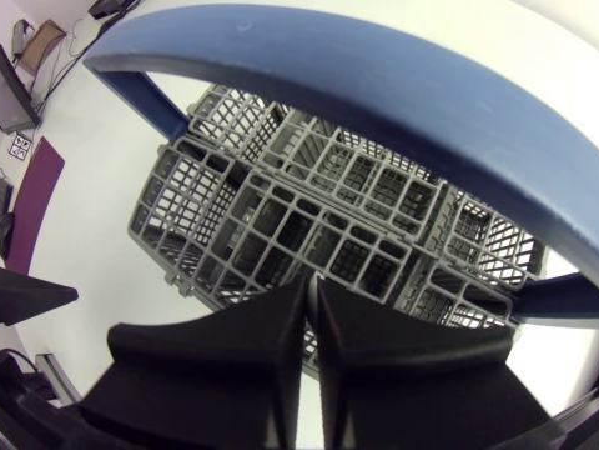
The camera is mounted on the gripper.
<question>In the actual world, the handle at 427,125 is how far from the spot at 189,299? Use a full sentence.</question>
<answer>The vector from the handle at 427,125 to the spot at 189,299 has a length of 28.7 cm.</answer>
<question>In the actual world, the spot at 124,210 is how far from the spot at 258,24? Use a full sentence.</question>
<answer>The vector from the spot at 124,210 to the spot at 258,24 has a length of 35.9 cm.</answer>
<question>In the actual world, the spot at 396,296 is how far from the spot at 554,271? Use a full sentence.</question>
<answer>The vector from the spot at 396,296 to the spot at 554,271 has a length of 21.3 cm.</answer>
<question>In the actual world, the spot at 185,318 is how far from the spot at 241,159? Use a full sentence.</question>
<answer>The vector from the spot at 185,318 to the spot at 241,159 has a length of 19.8 cm.</answer>
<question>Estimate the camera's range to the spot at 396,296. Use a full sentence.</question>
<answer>In camera coordinates, the spot at 396,296 has a depth of 11.8 cm.</answer>
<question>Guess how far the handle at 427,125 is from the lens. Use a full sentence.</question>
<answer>The handle at 427,125 appears at a camera distance of 2.8 cm.</answer>
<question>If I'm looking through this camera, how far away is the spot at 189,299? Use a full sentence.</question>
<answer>The photo places the spot at 189,299 at a depth of 26.9 cm.</answer>
